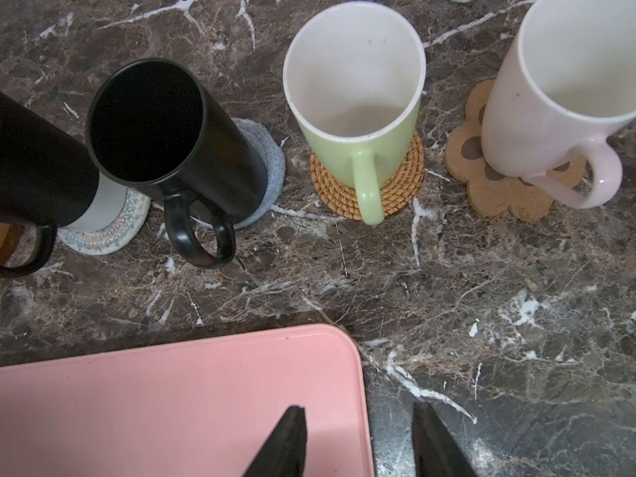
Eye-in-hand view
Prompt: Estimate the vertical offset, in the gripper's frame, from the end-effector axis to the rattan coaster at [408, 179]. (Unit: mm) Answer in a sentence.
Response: For the arm to point straight at the rattan coaster at [408, 179], its up/down shift in the end effector's frame is 29 mm up.

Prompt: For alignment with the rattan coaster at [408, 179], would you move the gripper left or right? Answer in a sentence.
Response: For alignment with the rattan coaster at [408, 179], the direction of travel is right.

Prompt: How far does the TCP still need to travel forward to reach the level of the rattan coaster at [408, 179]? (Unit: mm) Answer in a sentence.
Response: Ignoring sideways offset, the rattan coaster at [408, 179] is ahead of the fingertips along the gripper's pointing direction by 202 mm.

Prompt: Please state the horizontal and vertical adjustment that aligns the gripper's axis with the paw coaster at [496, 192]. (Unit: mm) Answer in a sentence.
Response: The in-plane displacement from the gripper axis to the paw coaster at [496, 192] amounts to 118 mm right and 22 mm up.

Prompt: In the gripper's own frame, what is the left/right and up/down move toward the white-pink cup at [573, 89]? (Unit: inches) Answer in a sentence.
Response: The sideways and vertical offset from the gripper's axis to the white-pink cup at [573, 89] is 6.1 in right and 3.8 in up.

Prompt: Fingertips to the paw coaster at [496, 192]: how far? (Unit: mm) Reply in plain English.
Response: Straight-line range from the fingertips to the paw coaster at [496, 192]: 223 mm.

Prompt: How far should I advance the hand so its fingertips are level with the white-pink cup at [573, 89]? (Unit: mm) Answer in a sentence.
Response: The forward distance from the fingertips along the approach axis to the white-pink cup at [573, 89] is 177 mm.

